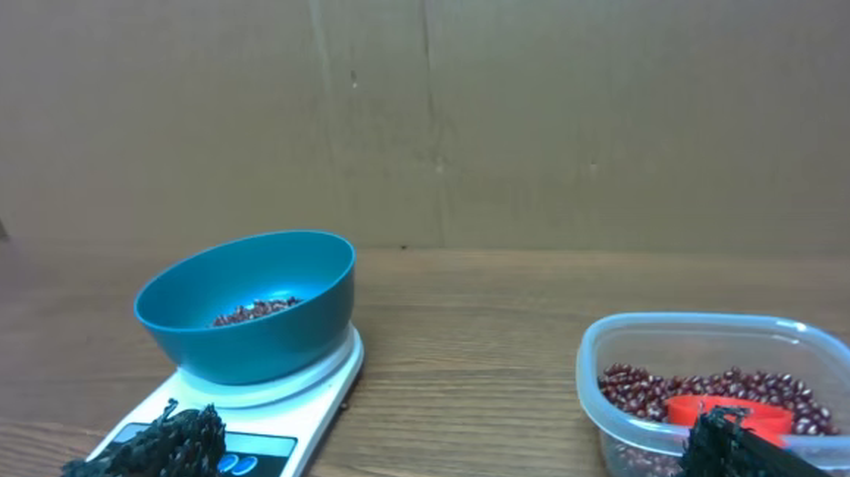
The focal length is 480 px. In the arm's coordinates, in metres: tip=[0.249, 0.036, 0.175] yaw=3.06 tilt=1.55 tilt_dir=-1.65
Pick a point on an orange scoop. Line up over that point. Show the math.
Orange scoop: at (767, 419)
Going straight down, the gripper lands: below the image
Offset right in the image ≈ 0.167 m
Offset up in the image ≈ 0.139 m
Image right, in the arm's axes = (cos(yaw), sin(yaw)) = (cos(3.06), sin(3.06)) = (-0.997, 0.082)
Image up, in the arm's axes = (-sin(yaw), cos(yaw)) = (-0.082, -0.997)
Move = offset right × image right + offset up × image up = 0.167 × (-0.997, 0.082) + 0.139 × (-0.082, -0.997) = (-0.178, -0.125) m
Goal = tip + move = (0.249, 0.036) + (-0.178, -0.125) = (0.071, -0.089) m
Length of the move = √((-0.178)² + (-0.125)²) = 0.218 m
Lined up before moving (within 0.02 m)? 0.218 ≥ 0.02, so no
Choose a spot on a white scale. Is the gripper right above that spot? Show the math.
White scale: at (278, 413)
Going straight down, the gripper lands: below the image
Offset right in the image ≈ -0.146 m
Offset up in the image ≈ 0.193 m
Image right, in the arm's axes = (cos(yaw), sin(yaw)) = (cos(3.06), sin(3.06)) = (-0.997, 0.082)
Image up, in the arm's axes = (-sin(yaw), cos(yaw)) = (-0.082, -0.997)
Move = offset right × image right + offset up × image up = -0.146 × (-0.997, 0.082) + 0.193 × (-0.082, -0.997) = (0.130, -0.204) m
Goal = tip + move = (0.249, 0.036) + (0.130, -0.204) = (0.379, -0.168) m
Length of the move = √(0.130² + (-0.204)²) = 0.242 m
Lined up (within 0.02 m)? 0.242 ≥ 0.02, so no
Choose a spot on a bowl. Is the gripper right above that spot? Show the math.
Bowl: at (281, 264)
Going straight down, the gripper lands: below the image
Offset right in the image ≈ -0.183 m
Offset up in the image ≈ 0.340 m
Image right, in the arm's axes = (cos(yaw), sin(yaw)) = (cos(3.06), sin(3.06)) = (-0.997, 0.082)
Image up, in the arm's axes = (-sin(yaw), cos(yaw)) = (-0.082, -0.997)
Move = offset right × image right + offset up × image up = -0.183 × (-0.997, 0.082) + 0.340 × (-0.082, -0.997) = (0.155, -0.354) m
Goal = tip + move = (0.249, 0.036) + (0.155, -0.354) = (0.404, -0.318) m
Length of the move = √(0.155² + (-0.354)²) = 0.386 m
Lined up (within 0.02 m)? 0.386 ≥ 0.02, so no
